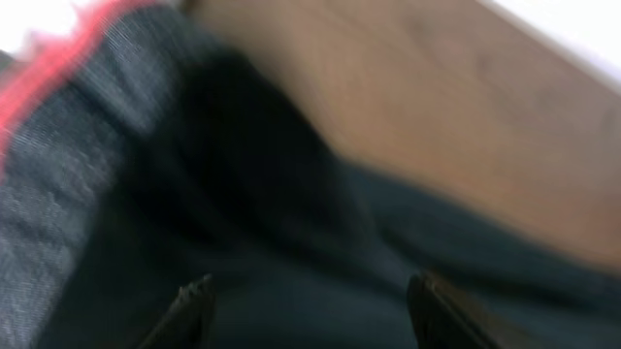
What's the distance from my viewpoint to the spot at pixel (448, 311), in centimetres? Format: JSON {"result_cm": 7.1}
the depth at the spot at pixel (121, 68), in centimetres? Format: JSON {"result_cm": 18.4}
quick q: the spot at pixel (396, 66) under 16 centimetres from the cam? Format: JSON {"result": false}
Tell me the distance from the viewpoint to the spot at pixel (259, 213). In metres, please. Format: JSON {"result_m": 0.207}
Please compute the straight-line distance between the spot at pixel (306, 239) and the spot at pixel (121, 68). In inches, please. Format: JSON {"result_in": 6.1}
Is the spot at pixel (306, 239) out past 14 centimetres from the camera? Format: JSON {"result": true}
